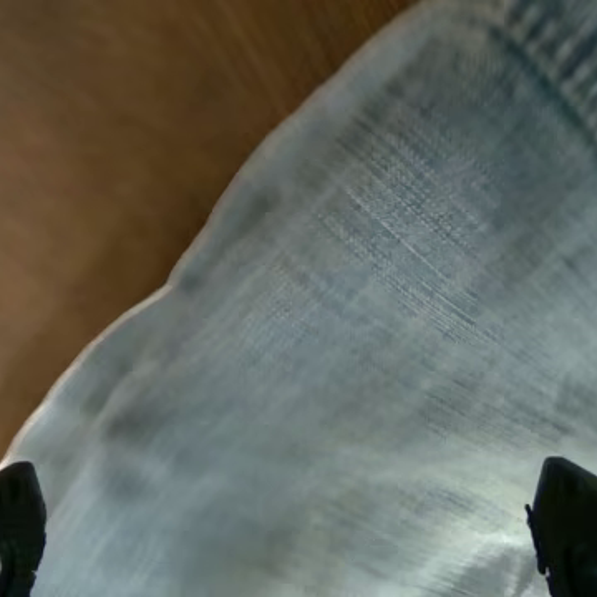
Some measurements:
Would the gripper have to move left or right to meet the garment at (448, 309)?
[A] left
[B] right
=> [B]
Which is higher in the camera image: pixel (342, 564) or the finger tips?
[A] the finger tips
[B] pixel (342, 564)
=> [A]
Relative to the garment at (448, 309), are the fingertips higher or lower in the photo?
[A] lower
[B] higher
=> [A]
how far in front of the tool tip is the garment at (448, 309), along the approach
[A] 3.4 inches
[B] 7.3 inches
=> [A]
